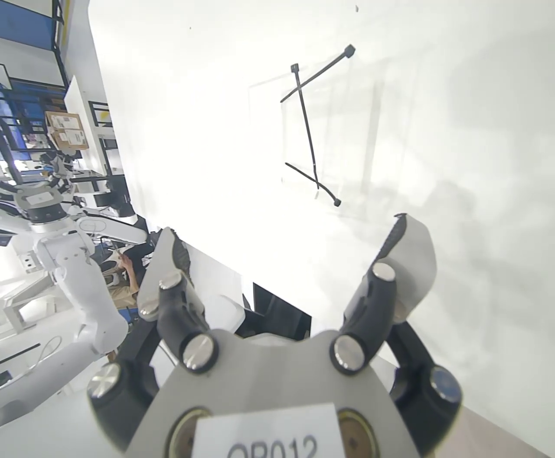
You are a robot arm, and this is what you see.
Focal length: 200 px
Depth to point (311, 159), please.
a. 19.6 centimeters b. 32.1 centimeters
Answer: a
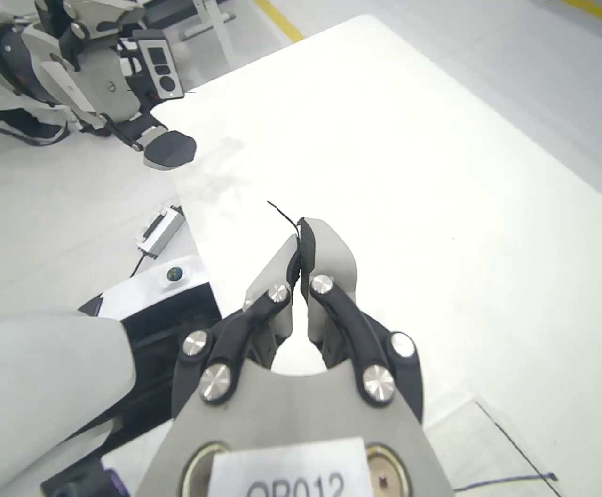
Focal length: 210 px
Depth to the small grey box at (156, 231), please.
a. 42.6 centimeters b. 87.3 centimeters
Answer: b
